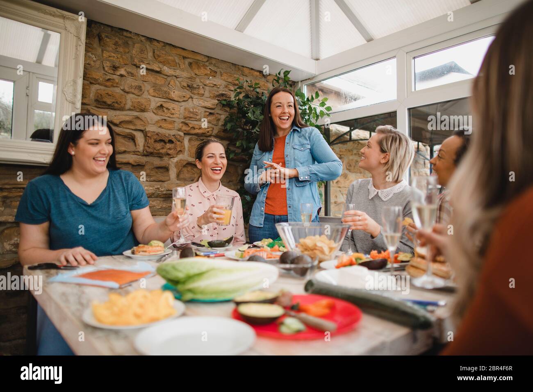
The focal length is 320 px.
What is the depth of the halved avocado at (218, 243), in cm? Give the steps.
Edges: (207, 243), (227, 243)
True span ~ 10.6 cm
Span in pixels = 227 - 207 = 20 px
Distance = focal length * true span / span in pixels = 320 * 10.6 / 20 = 169.6 cm
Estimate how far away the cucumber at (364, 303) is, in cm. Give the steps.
Edges: (307, 281), (434, 323)
True span ~ 30.4 cm
Span in pixels = sqrt((434 - 307)**2 + (323 - 281)**2) = 134 px
Distance = focal length * true span / span in pixels = 320 * 30.4 / 134 = 72.6 cm
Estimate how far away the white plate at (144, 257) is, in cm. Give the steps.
Edges: (122, 253), (170, 253)
True span ~ 22.1 cm
Span in pixels = 170 - 122 = 48 px
Distance = focal length * true span / span in pixels = 320 * 22.1 / 48 = 147.3 cm
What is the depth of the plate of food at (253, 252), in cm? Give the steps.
Edges: (224, 253), (280, 255)
True span ~ 25.8 cm
Span in pixels = sqrt((280 - 224)**2 + (255 - 253)**2) = 56 px
Distance = focal length * true span / span in pixels = 320 * 25.8 / 56 = 147.4 cm
